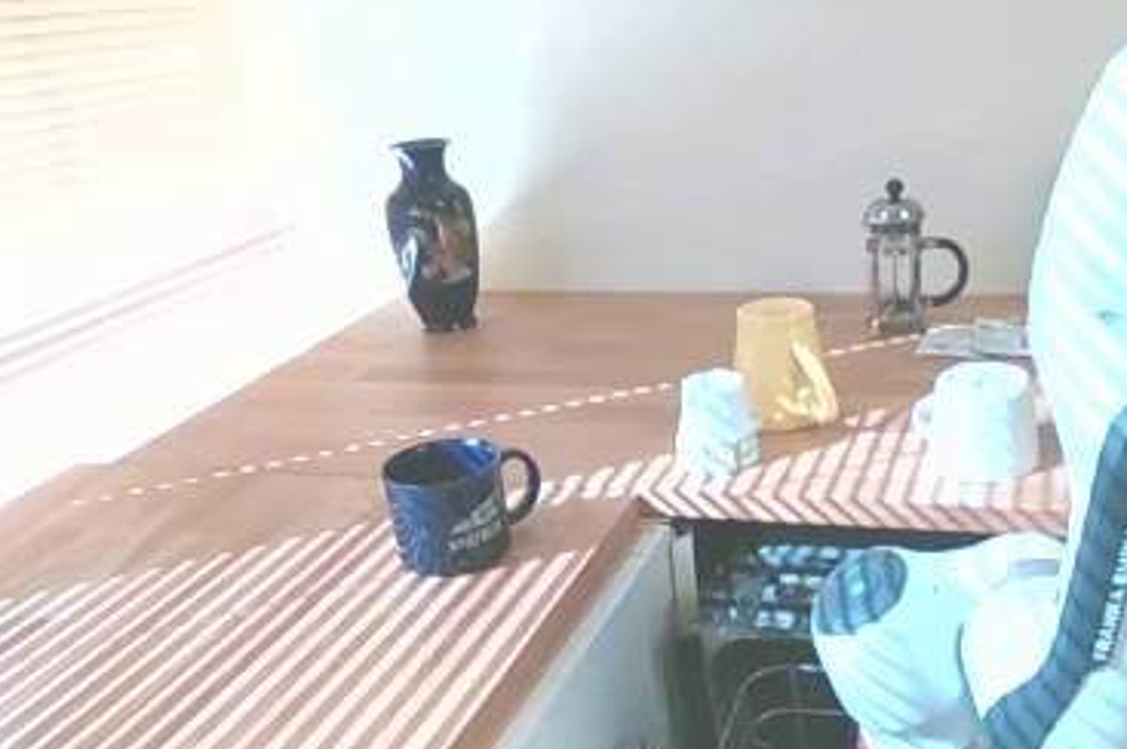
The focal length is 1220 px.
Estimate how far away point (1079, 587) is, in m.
0.644
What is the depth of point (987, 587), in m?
0.754
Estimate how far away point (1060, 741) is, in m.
0.673
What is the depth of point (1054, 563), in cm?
76.2
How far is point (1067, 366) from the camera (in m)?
0.637
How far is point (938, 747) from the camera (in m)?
0.787
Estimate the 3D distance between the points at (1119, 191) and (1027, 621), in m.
0.262
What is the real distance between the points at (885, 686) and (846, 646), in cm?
3.6
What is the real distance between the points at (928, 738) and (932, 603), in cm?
9.7
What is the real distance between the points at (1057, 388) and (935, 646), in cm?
19.3
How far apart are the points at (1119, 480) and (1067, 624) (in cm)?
8.8
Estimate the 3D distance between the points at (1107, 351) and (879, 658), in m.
0.236
